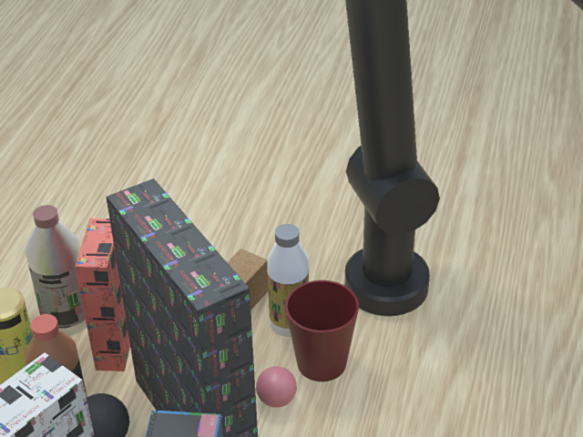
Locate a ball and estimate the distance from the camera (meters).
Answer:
(276, 386), 1.306 meters

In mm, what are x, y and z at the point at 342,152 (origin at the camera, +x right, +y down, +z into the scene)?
(80, -105, 1730)

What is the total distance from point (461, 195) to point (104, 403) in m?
0.656

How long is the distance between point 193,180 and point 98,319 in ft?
1.337

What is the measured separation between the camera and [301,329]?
1.298 meters

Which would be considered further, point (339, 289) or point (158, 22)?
point (158, 22)

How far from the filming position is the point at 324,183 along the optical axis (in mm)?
1671

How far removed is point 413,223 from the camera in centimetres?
136.4

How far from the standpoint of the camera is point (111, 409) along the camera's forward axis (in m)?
1.260

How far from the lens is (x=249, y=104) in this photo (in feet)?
6.028

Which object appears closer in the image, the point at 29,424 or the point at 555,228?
the point at 29,424

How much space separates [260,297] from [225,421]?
0.332m

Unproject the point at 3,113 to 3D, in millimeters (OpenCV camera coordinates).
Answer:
(-482, -176, 1829)

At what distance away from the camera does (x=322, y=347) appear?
1313mm

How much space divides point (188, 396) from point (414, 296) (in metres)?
0.383

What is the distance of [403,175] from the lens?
1.322m

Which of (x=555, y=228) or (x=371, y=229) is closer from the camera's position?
(x=371, y=229)

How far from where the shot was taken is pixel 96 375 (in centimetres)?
138.2
